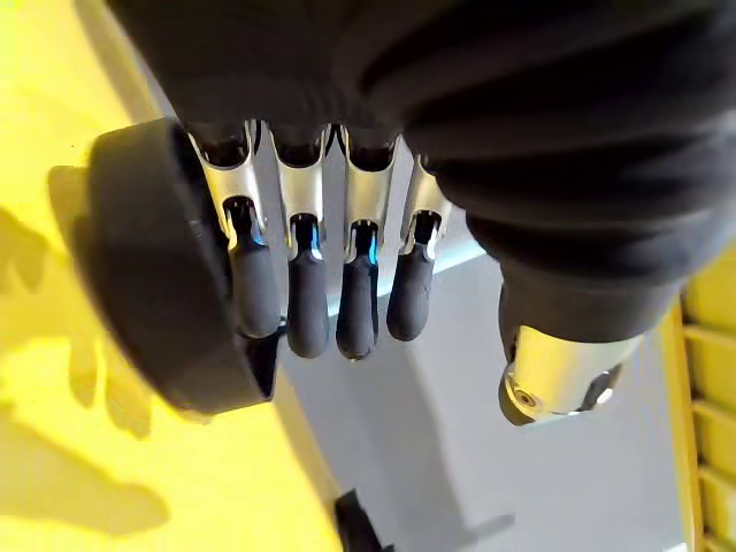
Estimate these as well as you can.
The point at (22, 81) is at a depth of 6.2 in.
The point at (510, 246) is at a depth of 2.6 in.
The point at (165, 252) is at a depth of 5.7 in.
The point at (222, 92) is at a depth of 2.7 in.
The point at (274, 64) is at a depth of 2.4 in.
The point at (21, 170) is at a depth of 5.4 in.
